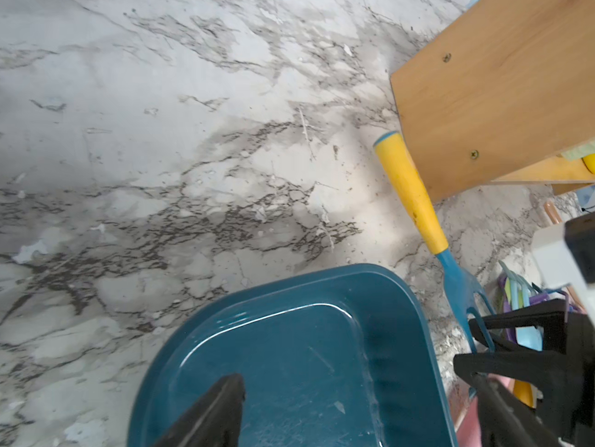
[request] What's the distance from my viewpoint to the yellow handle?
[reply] Maybe 23.7 centimeters.
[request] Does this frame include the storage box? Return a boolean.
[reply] True
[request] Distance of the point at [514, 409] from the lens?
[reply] Close to 6.7 centimeters.
